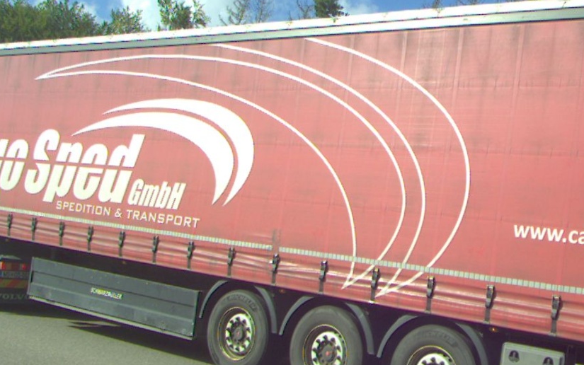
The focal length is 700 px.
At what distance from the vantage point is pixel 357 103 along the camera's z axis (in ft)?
24.5

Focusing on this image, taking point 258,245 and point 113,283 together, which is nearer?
point 258,245

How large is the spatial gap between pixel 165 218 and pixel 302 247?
2269mm

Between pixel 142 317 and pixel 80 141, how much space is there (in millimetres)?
2724

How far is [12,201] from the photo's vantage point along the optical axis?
37.3 ft

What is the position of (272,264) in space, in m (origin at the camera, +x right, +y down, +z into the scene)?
(-0.21, 0.87, 7.81)

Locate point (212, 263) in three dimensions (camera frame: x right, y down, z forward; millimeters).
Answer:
(-916, 931, 8464)

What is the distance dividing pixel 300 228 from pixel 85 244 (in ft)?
12.3

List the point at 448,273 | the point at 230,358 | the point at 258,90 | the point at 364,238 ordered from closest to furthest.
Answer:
1. the point at 448,273
2. the point at 364,238
3. the point at 258,90
4. the point at 230,358

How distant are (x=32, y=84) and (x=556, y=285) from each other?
28.3 feet

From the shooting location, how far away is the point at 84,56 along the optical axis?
1067 centimetres

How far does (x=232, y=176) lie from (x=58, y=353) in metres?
2.82

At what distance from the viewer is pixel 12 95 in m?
11.7

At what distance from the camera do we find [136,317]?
9220 millimetres

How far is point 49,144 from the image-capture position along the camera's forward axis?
1092 centimetres

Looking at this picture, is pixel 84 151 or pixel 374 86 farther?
pixel 84 151

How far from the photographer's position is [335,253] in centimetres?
729

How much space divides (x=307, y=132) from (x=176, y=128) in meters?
2.12

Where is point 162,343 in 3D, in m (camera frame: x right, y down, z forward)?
(-1.80, 2.21, 10.15)

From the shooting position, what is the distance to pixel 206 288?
932 cm

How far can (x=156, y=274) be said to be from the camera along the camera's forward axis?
10.0 m

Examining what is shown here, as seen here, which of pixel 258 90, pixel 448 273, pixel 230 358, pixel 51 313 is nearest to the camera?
pixel 448 273

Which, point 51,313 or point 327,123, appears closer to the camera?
point 327,123
